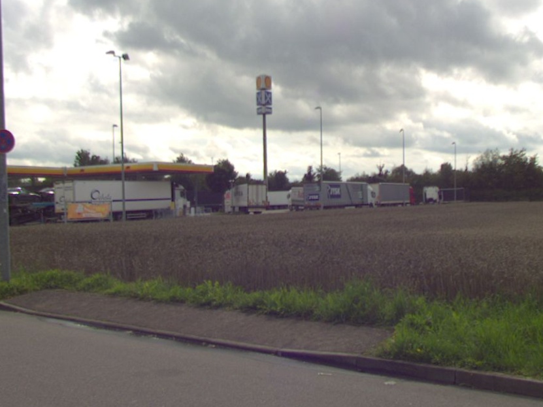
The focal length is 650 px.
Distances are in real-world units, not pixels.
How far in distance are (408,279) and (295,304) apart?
4.61 feet

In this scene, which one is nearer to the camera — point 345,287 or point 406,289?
point 406,289

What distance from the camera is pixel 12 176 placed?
64.4 meters

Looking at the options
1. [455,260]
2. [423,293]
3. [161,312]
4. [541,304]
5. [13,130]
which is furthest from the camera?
[13,130]

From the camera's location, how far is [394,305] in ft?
24.7

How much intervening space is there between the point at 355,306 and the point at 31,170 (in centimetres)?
6425

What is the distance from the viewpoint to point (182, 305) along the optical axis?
30.4 feet

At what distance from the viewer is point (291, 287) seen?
9207 millimetres

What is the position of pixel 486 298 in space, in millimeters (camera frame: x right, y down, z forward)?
(2383, 1019, 7231)

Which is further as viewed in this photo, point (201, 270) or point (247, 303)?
point (201, 270)

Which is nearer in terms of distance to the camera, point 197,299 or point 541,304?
point 541,304

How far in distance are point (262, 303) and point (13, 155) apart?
18.7 feet

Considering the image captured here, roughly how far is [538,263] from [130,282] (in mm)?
6954

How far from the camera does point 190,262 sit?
34.5 ft

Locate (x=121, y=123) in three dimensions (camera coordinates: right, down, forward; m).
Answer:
(-10.91, -5.68, 47.31)

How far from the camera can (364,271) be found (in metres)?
8.63

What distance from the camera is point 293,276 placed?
31.0ft

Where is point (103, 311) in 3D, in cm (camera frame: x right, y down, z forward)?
(-245, 153, 949)

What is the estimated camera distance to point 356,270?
8.21 metres

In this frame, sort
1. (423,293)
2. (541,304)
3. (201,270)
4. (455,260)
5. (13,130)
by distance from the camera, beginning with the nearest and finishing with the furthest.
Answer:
(541,304) < (423,293) < (455,260) < (201,270) < (13,130)

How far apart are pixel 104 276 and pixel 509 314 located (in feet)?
22.8

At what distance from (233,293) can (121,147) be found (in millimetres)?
39883

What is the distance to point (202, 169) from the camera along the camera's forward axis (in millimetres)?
70709
